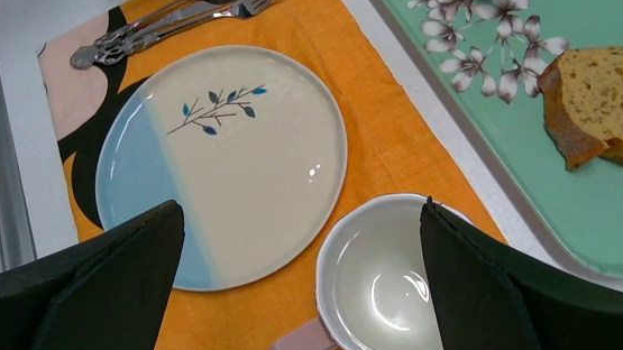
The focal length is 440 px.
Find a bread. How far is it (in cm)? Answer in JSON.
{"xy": [610, 98], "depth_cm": 30.6}
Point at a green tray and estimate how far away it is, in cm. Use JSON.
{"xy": [610, 213], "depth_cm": 30.1}
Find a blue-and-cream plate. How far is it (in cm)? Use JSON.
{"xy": [234, 134], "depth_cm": 36.4}
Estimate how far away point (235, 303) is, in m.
0.32
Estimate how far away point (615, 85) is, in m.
0.31
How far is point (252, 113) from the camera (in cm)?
36.9
